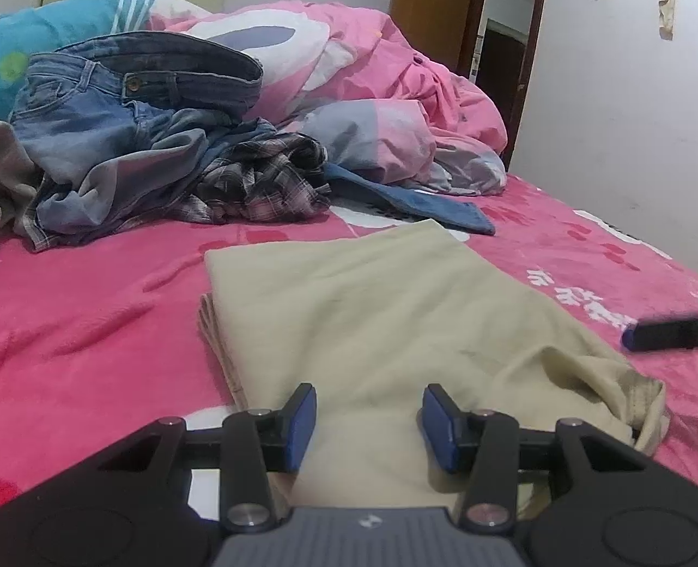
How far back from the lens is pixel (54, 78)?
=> approx. 349 mm
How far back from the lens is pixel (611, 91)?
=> approx. 1439 mm
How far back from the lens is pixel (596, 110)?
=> approx. 1546 mm
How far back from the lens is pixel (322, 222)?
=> approx. 490 mm
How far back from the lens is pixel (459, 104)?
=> approx. 1080 mm
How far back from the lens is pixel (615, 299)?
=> approx. 399 mm
